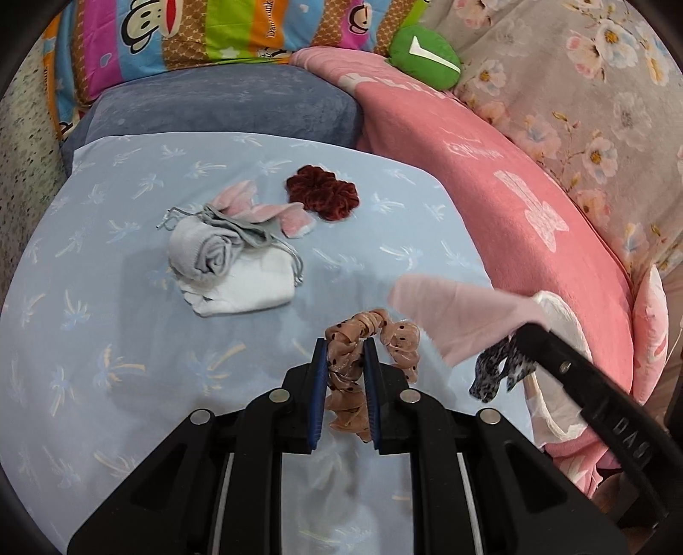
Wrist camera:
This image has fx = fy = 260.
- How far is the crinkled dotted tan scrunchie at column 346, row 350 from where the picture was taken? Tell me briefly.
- The camera is 118 mm from the crinkled dotted tan scrunchie at column 346, row 350.
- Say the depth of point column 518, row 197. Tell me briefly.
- It's roughly 440 mm from the lens.
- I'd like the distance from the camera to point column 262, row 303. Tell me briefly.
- About 210 mm from the camera.
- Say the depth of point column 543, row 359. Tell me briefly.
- I'd estimate 108 mm.
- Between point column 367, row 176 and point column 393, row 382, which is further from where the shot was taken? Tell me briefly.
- Looks like point column 367, row 176.
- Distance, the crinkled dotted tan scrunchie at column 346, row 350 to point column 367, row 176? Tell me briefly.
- It's about 318 mm.
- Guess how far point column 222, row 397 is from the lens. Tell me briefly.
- The depth is 168 mm.
